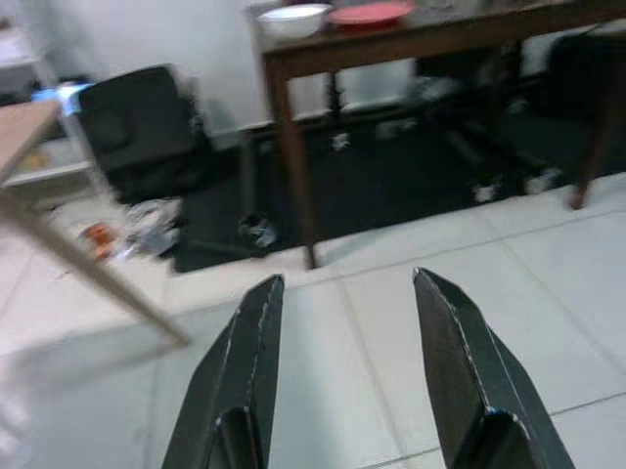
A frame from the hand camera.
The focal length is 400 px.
**depth of pixel (296, 272)
Answer in cm. Just the number.**
116.8

**Who's closer to the camera, pixel (177, 355) or pixel (408, 29)?**
pixel (408, 29)

**Distance, pixel (296, 272) to pixel (316, 21)? Answer in cm. Just the number.**
65.7

